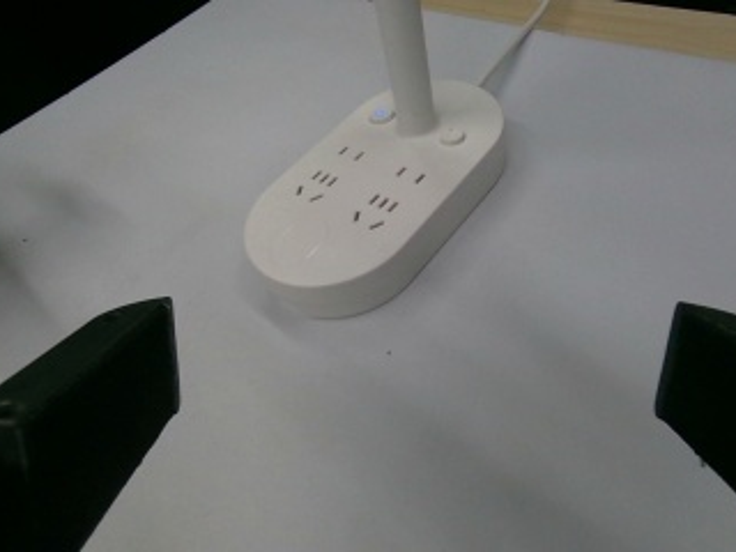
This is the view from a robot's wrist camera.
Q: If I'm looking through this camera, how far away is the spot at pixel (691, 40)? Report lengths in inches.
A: 14.2
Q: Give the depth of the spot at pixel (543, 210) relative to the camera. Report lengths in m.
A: 0.279
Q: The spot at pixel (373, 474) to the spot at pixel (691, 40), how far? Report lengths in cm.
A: 37.5
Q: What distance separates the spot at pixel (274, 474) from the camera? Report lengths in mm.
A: 221
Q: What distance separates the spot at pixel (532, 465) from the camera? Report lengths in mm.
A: 200
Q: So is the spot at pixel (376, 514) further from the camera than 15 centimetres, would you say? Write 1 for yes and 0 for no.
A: 1
